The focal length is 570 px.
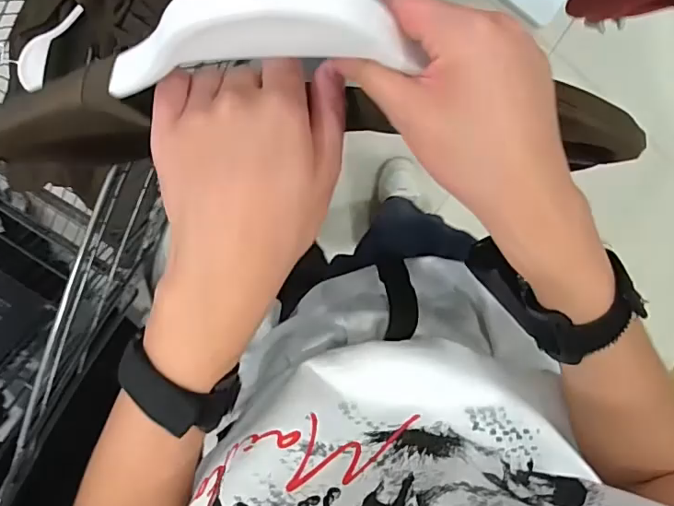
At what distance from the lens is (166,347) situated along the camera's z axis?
0.25m

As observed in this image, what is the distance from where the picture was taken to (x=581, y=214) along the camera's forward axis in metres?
0.25

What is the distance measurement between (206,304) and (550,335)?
17.0 centimetres

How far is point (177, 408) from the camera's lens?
25.4 cm

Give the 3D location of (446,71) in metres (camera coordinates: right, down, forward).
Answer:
(0.045, -0.075, 0.221)

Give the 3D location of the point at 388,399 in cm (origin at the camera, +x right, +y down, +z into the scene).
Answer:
(3.0, 8.3, 31.5)

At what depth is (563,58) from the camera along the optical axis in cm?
129.7

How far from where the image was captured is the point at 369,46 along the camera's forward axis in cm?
21.5

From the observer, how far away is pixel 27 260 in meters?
0.82

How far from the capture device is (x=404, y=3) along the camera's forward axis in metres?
0.22

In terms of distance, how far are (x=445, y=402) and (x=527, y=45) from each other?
0.644ft

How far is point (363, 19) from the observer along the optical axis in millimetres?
208

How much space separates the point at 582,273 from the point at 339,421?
0.15m

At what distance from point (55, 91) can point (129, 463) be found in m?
0.20

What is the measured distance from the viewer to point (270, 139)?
0.804 ft

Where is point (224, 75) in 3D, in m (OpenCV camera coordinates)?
(-0.056, -0.092, 0.278)
